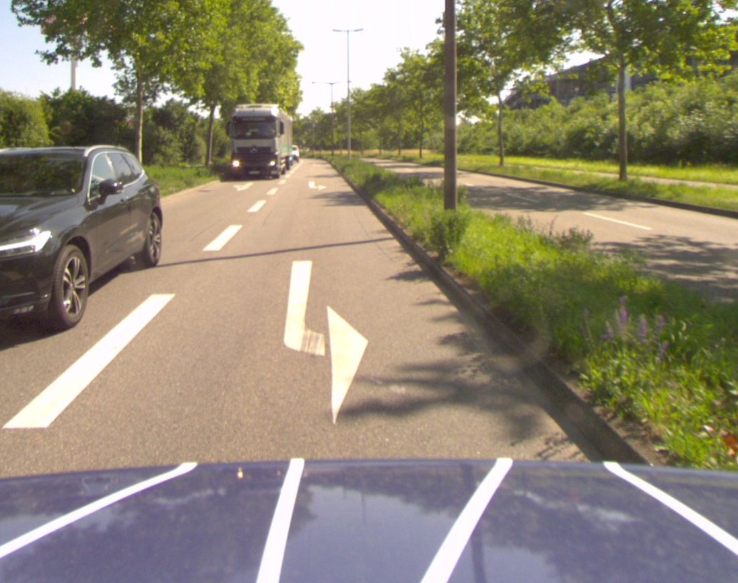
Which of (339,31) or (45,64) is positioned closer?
(45,64)

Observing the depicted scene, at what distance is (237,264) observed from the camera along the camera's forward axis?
894 cm

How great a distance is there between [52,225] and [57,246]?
14.2 inches

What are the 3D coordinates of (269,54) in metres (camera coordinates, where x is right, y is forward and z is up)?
(-6.09, 34.40, 14.04)

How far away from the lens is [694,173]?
103ft

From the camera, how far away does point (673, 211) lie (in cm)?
1699

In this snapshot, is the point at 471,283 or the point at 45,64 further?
the point at 45,64

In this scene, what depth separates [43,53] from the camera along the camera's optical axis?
18.7 metres

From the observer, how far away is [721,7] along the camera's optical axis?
21306 mm

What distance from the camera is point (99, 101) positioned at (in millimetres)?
34854

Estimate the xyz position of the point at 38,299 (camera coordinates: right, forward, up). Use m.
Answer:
(-2.59, 4.64, -0.08)

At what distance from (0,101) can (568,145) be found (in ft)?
148

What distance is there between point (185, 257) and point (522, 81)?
34152 mm

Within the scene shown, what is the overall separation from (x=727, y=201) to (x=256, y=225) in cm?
1225

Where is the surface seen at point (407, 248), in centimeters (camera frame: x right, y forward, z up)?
(52, 957, 67)

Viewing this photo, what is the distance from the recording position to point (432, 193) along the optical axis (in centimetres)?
1378

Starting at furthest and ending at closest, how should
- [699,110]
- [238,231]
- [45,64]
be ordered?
[699,110]
[45,64]
[238,231]

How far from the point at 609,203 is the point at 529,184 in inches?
343

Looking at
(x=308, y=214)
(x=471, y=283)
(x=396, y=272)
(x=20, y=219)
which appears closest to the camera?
(x=20, y=219)

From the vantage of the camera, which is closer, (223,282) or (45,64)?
(223,282)

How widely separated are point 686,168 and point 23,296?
36829 mm

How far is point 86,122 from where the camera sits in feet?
106

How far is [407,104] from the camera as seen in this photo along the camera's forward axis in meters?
64.5
